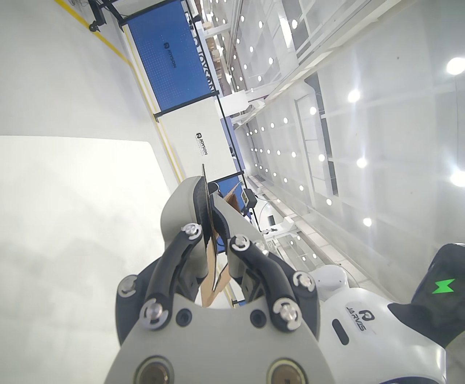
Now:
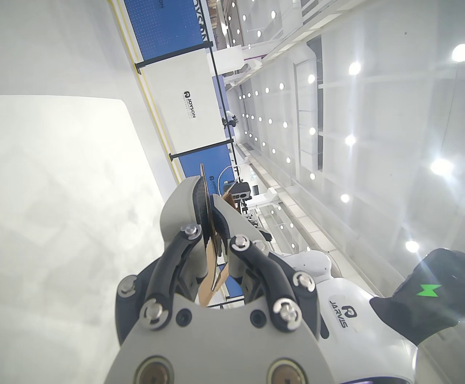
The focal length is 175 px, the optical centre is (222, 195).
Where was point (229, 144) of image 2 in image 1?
[239, 175]
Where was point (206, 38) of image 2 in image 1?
[213, 88]
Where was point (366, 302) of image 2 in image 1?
[385, 307]
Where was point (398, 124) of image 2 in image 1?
[407, 141]
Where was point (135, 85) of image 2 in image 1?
[154, 131]
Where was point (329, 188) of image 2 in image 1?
[348, 212]
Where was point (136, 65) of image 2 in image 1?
[154, 115]
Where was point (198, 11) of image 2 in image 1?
[204, 66]
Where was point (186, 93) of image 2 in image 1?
[198, 134]
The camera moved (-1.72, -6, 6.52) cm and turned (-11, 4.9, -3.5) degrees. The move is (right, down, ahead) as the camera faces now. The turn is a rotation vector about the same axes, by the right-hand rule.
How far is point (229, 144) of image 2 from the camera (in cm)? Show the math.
In image 1: (239, 175)
Lens distortion: small
With the camera's turn undone = (239, 175) rotated by (11, -4.9, 3.5) degrees = (227, 141)
Shift in y = 141 - 144 = -3 px, too small to triangulate
Depth ≈ 319.4 cm
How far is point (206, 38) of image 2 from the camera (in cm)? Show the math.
In image 1: (213, 88)
Lens distortion: too large to triangulate
Depth ≈ 236.3 cm
